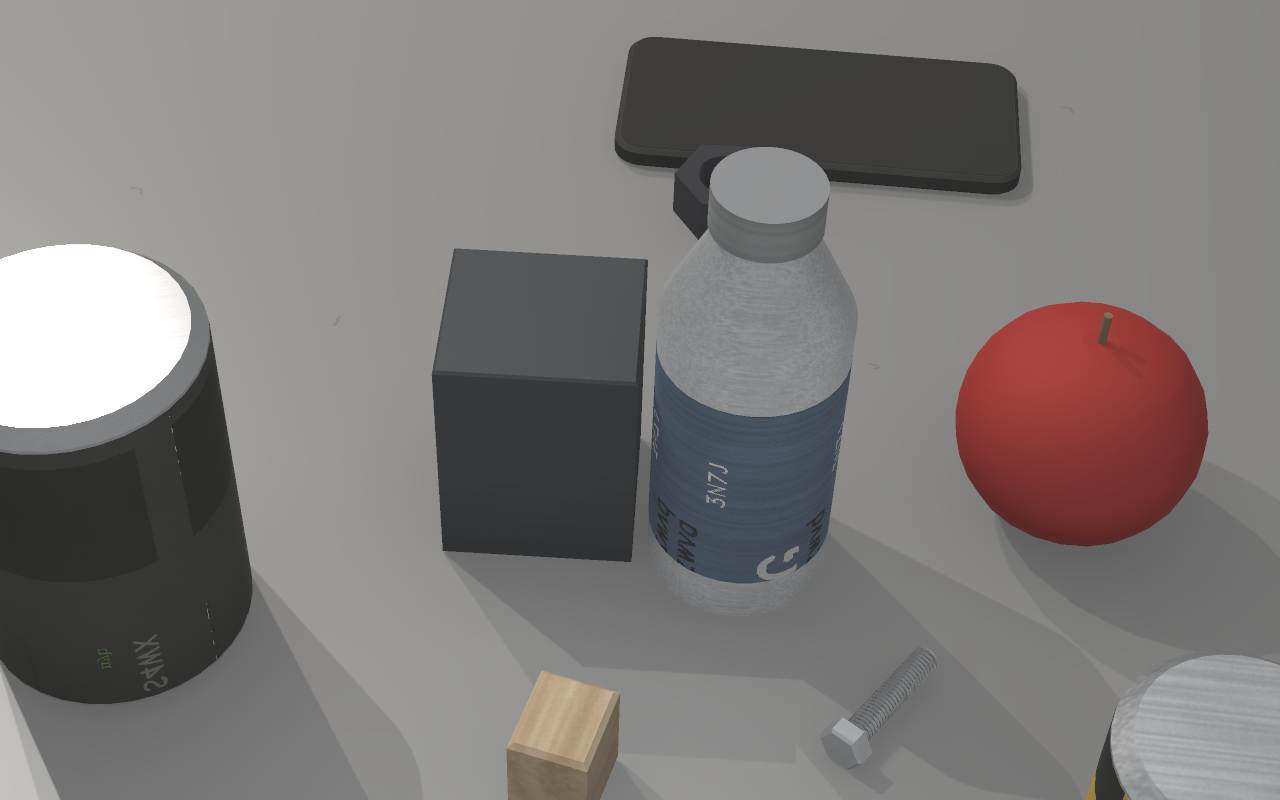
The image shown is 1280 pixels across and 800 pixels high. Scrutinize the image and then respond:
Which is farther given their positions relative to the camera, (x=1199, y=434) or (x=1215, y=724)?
(x=1199, y=434)

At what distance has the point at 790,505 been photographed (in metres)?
0.563

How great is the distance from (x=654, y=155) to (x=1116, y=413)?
22.4 centimetres

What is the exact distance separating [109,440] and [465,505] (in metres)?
0.128

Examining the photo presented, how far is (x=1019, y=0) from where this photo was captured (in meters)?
0.815

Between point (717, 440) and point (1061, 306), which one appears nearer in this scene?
point (717, 440)

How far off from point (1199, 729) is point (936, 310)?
0.296 metres

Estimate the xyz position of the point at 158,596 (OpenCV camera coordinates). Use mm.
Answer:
(-126, 51, 537)

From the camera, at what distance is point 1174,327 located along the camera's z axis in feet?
2.247

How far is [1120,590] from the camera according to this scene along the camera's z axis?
605 millimetres

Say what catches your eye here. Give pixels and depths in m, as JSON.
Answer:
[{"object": "can", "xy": [113, 480], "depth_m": 0.502}, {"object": "bottle", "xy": [750, 391], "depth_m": 0.528}]

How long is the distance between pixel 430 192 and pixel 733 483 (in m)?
0.218

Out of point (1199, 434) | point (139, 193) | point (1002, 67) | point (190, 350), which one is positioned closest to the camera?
point (190, 350)

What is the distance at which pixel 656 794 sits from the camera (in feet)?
1.808

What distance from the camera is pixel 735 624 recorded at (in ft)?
1.942

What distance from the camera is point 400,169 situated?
731 mm

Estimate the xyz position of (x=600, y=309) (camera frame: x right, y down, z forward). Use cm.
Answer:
(-1.1, -2.5, 57.3)

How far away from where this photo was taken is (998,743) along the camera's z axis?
0.566 metres
